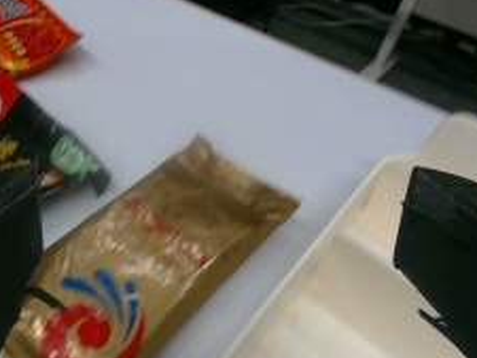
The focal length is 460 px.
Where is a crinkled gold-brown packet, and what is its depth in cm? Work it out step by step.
Location: (138, 265)
Edge pixels: (85, 221), (190, 317)
Size in pixels = √((190 − 85)² + (317 − 221)²) = 142 px
True size ≈ 8.2 cm
Distance = focal length × true size / size in pixels = 460 × 8.2 / 142 = 26.6 cm
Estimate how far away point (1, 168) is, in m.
0.315
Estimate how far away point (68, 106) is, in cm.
39.4
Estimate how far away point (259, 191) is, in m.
0.316
